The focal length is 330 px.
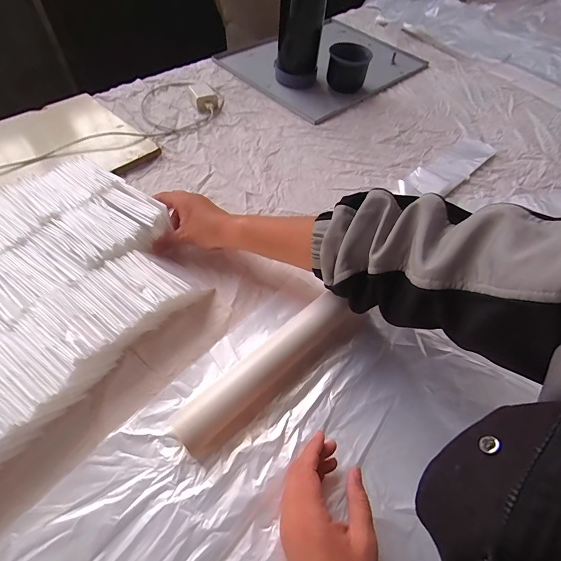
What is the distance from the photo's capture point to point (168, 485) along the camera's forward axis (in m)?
0.299

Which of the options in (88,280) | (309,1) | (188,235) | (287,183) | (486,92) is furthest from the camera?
(486,92)

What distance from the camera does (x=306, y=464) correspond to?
0.902ft

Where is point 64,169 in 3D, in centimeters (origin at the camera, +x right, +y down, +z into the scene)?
(-29.2, -15.0, 44.8)

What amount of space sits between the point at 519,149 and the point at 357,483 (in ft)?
2.289

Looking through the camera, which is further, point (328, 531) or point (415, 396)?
point (415, 396)

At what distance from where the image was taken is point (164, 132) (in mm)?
601

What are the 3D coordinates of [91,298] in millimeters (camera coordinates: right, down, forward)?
(-202, 19, 354)

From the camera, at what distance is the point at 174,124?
0.621m

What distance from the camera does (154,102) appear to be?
25.81 inches

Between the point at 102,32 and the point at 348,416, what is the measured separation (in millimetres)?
2225

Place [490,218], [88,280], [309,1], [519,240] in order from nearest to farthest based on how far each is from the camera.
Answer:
[519,240]
[490,218]
[88,280]
[309,1]

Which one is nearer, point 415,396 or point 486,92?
point 415,396

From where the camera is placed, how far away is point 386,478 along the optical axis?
325 millimetres

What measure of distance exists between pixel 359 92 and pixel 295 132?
21.2 cm

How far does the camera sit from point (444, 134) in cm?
68.4

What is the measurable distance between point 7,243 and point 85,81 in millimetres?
1955

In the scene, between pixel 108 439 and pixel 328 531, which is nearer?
pixel 328 531

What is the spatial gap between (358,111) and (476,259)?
0.569 m

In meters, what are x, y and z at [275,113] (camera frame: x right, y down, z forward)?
(-0.010, -0.338, 0.673)

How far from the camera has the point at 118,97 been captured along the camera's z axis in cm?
65.1

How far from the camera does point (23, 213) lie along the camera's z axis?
39.9 cm

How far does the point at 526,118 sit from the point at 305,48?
0.498 metres
